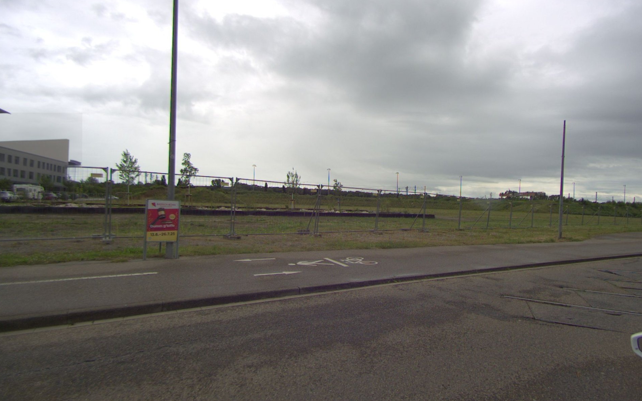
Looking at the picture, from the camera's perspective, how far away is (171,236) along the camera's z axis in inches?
288

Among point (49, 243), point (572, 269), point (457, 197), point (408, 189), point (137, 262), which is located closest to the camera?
point (137, 262)

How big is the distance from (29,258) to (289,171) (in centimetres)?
3771

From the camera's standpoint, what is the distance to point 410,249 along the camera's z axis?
10.00m

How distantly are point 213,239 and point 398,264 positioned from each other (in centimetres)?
598

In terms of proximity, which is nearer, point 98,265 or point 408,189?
point 98,265

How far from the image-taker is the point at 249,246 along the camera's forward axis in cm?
905

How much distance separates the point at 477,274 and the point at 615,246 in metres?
9.76

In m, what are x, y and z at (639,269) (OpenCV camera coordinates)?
(8.24, 1.72, 8.53)

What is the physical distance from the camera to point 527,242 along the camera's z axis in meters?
13.2

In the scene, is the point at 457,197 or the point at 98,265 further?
the point at 457,197

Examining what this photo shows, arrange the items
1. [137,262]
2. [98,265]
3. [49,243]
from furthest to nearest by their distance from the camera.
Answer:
[49,243] → [137,262] → [98,265]

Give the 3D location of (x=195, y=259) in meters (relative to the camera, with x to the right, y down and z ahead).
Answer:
(-2.75, 1.24, 7.33)

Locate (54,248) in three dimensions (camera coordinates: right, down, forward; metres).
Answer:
(-6.51, 1.12, 8.18)

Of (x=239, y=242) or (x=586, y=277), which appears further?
(x=239, y=242)

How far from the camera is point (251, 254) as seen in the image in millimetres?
8180

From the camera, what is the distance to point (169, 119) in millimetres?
7252

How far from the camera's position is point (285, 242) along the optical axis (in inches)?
415

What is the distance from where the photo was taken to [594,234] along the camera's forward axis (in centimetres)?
1775

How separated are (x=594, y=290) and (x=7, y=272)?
10588 mm

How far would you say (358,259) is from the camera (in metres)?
8.06

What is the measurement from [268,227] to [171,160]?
9.39 m

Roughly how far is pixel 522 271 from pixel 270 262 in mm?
5824
